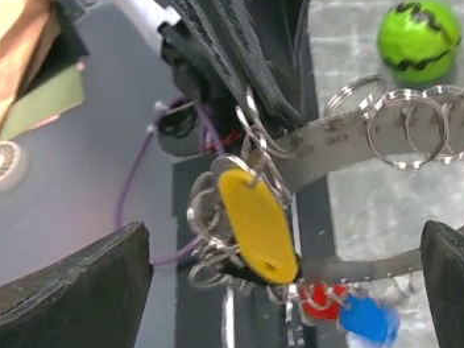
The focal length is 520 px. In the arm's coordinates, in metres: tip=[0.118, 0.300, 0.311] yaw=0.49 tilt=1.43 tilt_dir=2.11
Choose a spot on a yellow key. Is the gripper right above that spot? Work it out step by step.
Yellow key: at (259, 223)
Spot straight below the gripper: (303, 258)
Gap right in the picture ≈ -0.009 m
Gap up in the picture ≈ 0.005 m
Picture right, in the arm's axes = (cos(yaw), sin(yaw)) = (cos(0.49), sin(0.49)) = (0.882, 0.471)
Picture up, in the arm's axes = (-sin(yaw), cos(yaw)) = (-0.471, 0.882)
Move = gap right × picture right + gap up × picture up = -0.009 × (0.882, 0.471) + 0.005 × (-0.471, 0.882) = (-0.010, 0.000) m
New position = tip + move = (0.118, 0.300) + (-0.010, 0.000) = (0.108, 0.300) m
Length of the move = √((-0.010)² + 0.000²) = 0.010 m
Lined up (within 0.02 m)? 0.010 < 0.02, so yes
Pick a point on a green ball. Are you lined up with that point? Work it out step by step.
Green ball: at (419, 36)
Spot straight below the gripper: (303, 258)
Gap right in the picture ≈ 0.048 m
Gap up in the picture ≈ 0.294 m
Picture right, in the arm's axes = (cos(yaw), sin(yaw)) = (cos(0.49), sin(0.49)) = (0.882, 0.471)
Picture up, in the arm's axes = (-sin(yaw), cos(yaw)) = (-0.471, 0.882)
Move = gap right × picture right + gap up × picture up = 0.048 × (0.882, 0.471) + 0.294 × (-0.471, 0.882) = (-0.096, 0.282) m
New position = tip + move = (0.118, 0.300) + (-0.096, 0.282) = (0.022, 0.582) m
Length of the move = √((-0.096)² + 0.282²) = 0.298 m
Lined up (within 0.02 m)? 0.298 ≥ 0.02, so no
